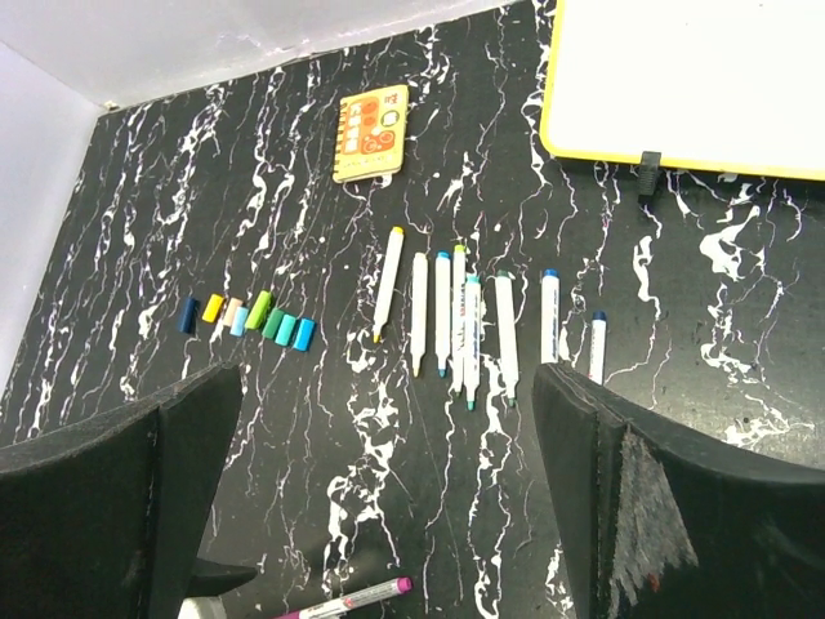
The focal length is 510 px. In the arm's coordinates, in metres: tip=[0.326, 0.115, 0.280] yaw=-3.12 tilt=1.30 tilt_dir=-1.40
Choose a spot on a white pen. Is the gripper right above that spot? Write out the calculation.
White pen: at (396, 237)
Where the gripper would land: (557, 456)
Offset right in the picture ≈ -0.124 m
Offset up in the picture ≈ 0.206 m
Picture right, in the arm's axes = (cos(yaw), sin(yaw)) = (cos(-3.12), sin(-3.12)) = (-1.000, -0.022)
Picture up, in the arm's axes = (-sin(yaw), cos(yaw)) = (0.022, -1.000)
Move = offset right × picture right + offset up × picture up = -0.124 × (-1.000, -0.022) + 0.206 × (0.022, -1.000) = (0.129, -0.203) m
Goal = tip + move = (0.326, 0.115) + (0.129, -0.203) = (0.455, -0.088) m
Distance to move = √(0.129² + (-0.203)²) = 0.241 m
Lined up (within 0.02 m)? 0.241 ≥ 0.02, so no
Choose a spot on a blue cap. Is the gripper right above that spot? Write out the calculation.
Blue cap: at (307, 325)
Where the gripper would land: (557, 456)
Offset right in the picture ≈ -0.223 m
Offset up in the picture ≈ 0.135 m
Picture right, in the arm's axes = (cos(yaw), sin(yaw)) = (cos(-3.12), sin(-3.12)) = (-1.000, -0.022)
Picture up, in the arm's axes = (-sin(yaw), cos(yaw)) = (0.022, -1.000)
Move = offset right × picture right + offset up × picture up = -0.223 × (-1.000, -0.022) + 0.135 × (0.022, -1.000) = (0.226, -0.130) m
Goal = tip + move = (0.326, 0.115) + (0.226, -0.130) = (0.552, -0.015) m
Distance to move = √(0.226² + (-0.130)²) = 0.261 m
Lined up (within 0.02 m)? 0.261 ≥ 0.02, so no
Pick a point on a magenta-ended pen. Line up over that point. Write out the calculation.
Magenta-ended pen: at (388, 589)
Where the gripper would land: (557, 456)
Offset right in the picture ≈ -0.135 m
Offset up in the picture ≈ -0.092 m
Picture right, in the arm's axes = (cos(yaw), sin(yaw)) = (cos(-3.12), sin(-3.12)) = (-1.000, -0.022)
Picture up, in the arm's axes = (-sin(yaw), cos(yaw)) = (0.022, -1.000)
Move = offset right × picture right + offset up × picture up = -0.135 × (-1.000, -0.022) + (-0.092) × (0.022, -1.000) = (0.133, 0.095) m
Goal = tip + move = (0.326, 0.115) + (0.133, 0.095) = (0.459, 0.210) m
Distance to move = √(0.133² + 0.095²) = 0.163 m
Lined up before the move (within 0.02 m)? 0.163 ≥ 0.02, so no
